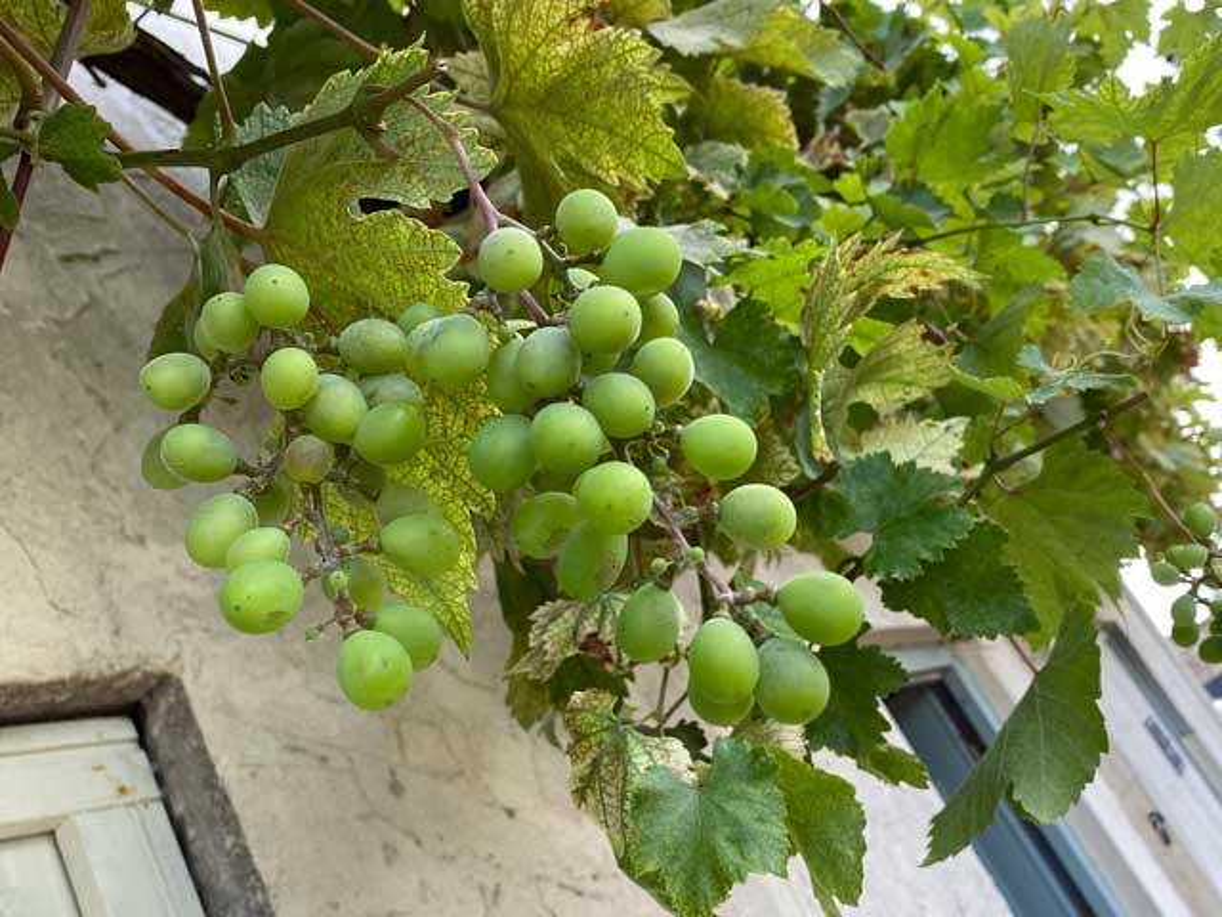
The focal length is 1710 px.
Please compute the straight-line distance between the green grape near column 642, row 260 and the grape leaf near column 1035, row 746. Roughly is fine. They're about 24 centimetres apart.
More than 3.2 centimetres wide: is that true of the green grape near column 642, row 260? no
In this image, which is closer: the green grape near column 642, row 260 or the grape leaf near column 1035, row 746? The green grape, by the look of it.
